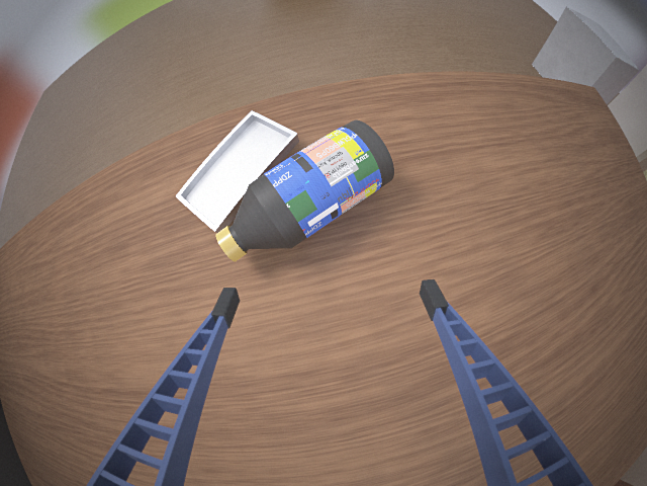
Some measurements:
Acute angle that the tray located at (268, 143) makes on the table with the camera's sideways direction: 54°
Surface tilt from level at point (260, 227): 44°
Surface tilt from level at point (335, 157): 6°
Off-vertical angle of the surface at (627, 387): 90°
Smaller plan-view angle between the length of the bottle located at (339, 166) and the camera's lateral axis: 35°
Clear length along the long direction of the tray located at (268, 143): 5.0 in
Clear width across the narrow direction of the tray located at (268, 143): 2.5 in
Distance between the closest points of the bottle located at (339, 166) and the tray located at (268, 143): 0.7 in
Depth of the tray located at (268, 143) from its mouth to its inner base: 0.4 in
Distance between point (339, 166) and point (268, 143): 4.9 in
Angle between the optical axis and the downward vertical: 14°
